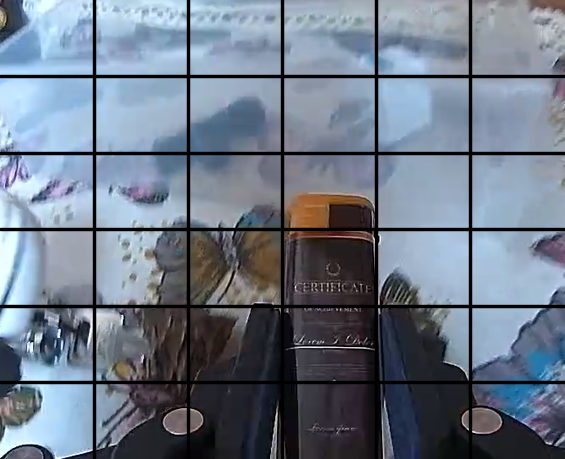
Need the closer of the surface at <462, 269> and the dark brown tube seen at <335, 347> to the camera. The dark brown tube seen at <335, 347>.
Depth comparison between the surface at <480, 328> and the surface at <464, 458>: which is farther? The surface at <480, 328>.
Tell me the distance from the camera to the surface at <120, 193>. About 254 mm.
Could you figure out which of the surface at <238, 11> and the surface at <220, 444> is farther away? The surface at <238, 11>.
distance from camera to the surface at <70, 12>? About 279 mm.
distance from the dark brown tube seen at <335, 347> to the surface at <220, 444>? About 42 mm.
